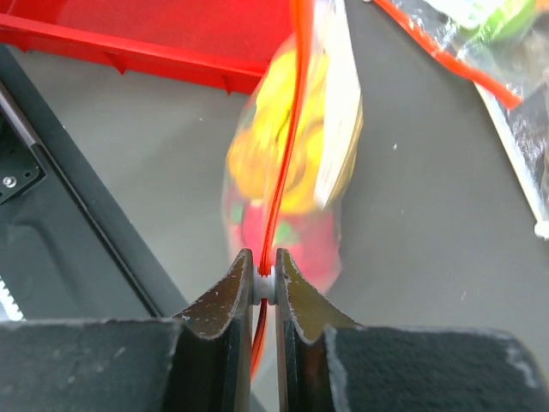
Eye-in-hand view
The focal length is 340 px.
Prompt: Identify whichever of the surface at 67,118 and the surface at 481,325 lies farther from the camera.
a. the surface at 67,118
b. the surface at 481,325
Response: a

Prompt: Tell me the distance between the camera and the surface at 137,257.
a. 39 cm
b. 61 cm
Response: a

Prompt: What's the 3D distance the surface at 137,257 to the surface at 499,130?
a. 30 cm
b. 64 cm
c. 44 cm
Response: c

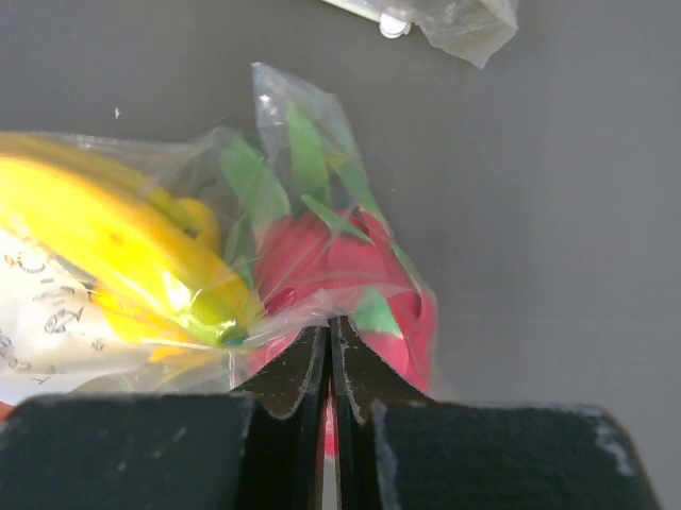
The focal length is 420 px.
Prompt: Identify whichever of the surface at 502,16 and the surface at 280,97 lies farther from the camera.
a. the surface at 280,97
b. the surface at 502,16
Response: a

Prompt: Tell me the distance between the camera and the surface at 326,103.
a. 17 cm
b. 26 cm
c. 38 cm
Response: b

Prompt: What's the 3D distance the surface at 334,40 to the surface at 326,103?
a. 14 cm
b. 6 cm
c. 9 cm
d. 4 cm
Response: d

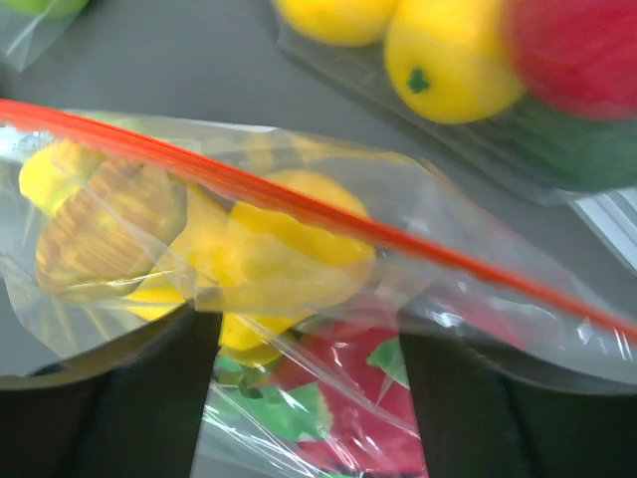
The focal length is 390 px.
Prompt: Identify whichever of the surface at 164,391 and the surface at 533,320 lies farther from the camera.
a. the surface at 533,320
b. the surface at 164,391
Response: a

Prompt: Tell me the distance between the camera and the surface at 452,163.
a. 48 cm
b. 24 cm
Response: b

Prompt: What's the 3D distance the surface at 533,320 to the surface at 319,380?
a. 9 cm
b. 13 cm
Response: b

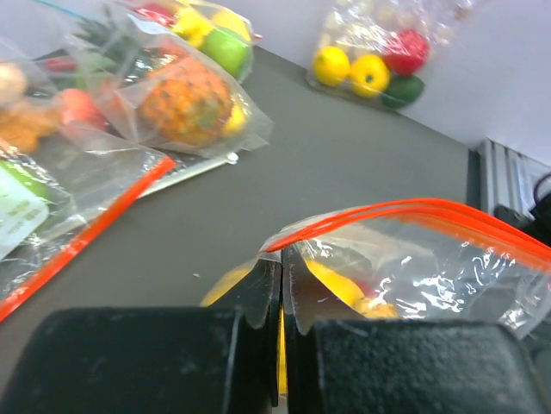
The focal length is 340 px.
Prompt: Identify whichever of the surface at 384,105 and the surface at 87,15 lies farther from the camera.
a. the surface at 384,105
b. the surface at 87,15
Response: a

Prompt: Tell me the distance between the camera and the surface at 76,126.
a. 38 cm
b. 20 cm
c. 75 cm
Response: a

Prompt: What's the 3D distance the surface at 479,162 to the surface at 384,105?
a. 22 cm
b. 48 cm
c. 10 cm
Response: a

